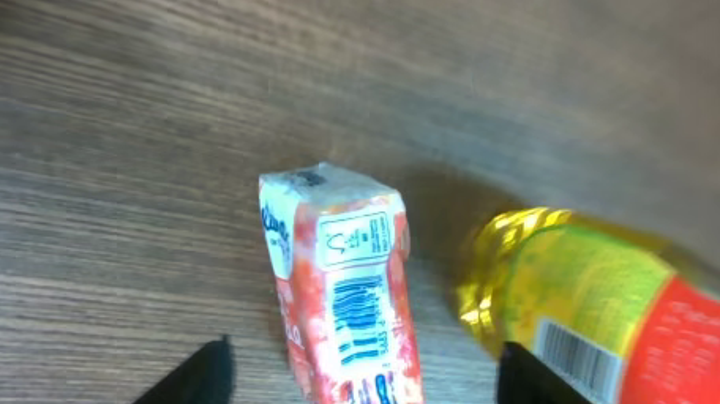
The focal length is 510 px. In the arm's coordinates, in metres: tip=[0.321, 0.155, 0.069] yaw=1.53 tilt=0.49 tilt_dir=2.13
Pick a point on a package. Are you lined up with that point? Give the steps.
Package: pixel (332, 212)
Where the gripper would land: (313, 305)
Error right in the picture ≈ 0.004 m
Error up in the picture ≈ 0.023 m
Picture right, in the arm's axes = (cos(yaw), sin(yaw)) = (cos(1.53), sin(1.53)) = (0.041, 0.999)
Picture up, in the arm's axes = (-sin(yaw), cos(yaw)) = (-0.999, 0.041)
Move = error right × picture right + error up × picture up = 0.004 × (0.041, 0.999) + 0.023 × (-0.999, 0.041) = (-0.023, 0.005) m
Goal = tip + move = (0.321, 0.155) + (-0.023, 0.005) = (0.298, 0.160) m
Length of the move = √((-0.023)² + 0.005²) = 0.024 m
Lined up (within 0.02 m)? 0.024 ≥ 0.02, so no
